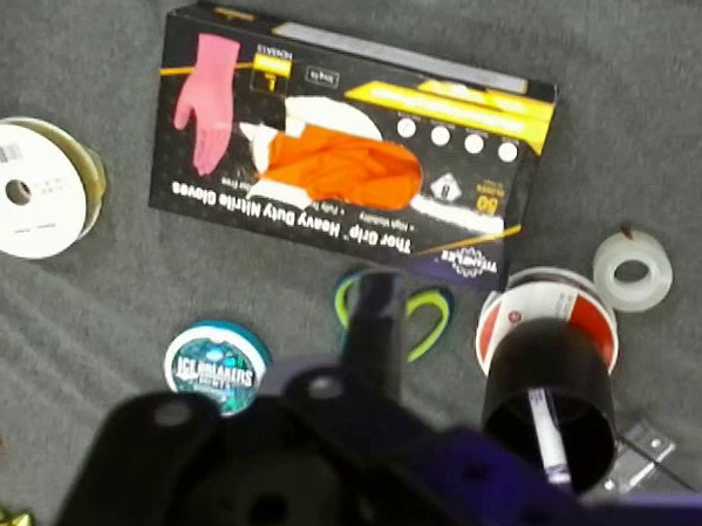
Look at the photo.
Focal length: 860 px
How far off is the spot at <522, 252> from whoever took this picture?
609 mm
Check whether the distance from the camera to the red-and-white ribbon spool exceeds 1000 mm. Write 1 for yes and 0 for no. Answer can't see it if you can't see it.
0
